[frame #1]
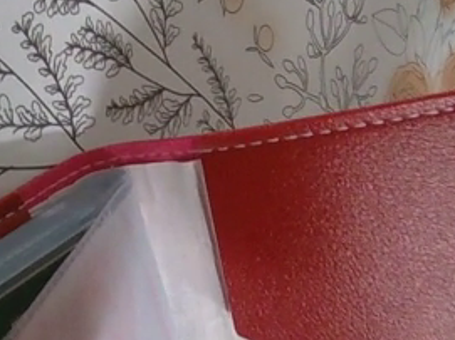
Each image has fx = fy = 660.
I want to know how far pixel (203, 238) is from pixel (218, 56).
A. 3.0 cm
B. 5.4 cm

B.

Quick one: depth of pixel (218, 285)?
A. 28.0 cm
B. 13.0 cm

B.

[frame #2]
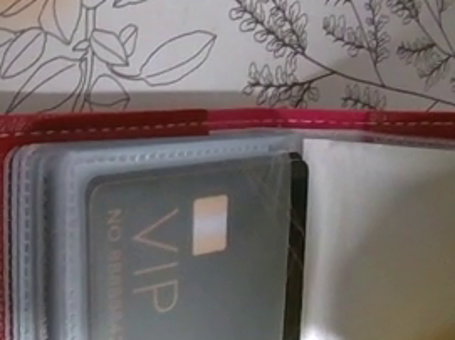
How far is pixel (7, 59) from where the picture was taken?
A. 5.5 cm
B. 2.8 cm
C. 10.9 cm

C.

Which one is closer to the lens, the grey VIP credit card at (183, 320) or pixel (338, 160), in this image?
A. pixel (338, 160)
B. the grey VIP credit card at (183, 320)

B.

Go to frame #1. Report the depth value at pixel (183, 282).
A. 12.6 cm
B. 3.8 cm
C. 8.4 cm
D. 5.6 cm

A.

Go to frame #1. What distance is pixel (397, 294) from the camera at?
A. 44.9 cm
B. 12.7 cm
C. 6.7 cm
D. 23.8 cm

B.

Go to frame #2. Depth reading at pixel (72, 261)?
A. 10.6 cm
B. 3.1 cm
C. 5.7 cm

A.

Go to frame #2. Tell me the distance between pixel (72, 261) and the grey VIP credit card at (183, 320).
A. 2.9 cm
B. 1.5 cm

A.

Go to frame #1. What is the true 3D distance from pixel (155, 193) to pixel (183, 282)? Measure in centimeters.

1.9 cm

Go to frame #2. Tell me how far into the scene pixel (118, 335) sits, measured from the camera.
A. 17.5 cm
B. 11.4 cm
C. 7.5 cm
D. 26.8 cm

B.

